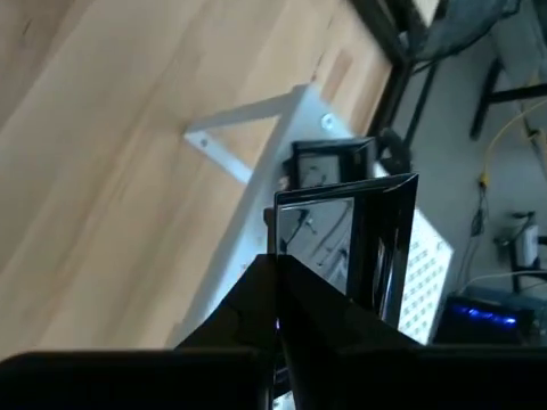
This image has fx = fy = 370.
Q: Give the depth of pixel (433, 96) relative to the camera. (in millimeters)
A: Estimated at 2324 millimeters.
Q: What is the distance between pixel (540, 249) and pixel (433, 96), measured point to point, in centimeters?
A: 216.7 centimeters
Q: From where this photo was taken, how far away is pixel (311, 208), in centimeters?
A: Somewhere near 11.7 centimeters.
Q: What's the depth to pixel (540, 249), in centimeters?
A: The depth is 353.0 centimeters.
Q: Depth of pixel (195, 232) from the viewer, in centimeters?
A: Close to 31.4 centimeters.
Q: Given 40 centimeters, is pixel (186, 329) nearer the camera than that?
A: Yep
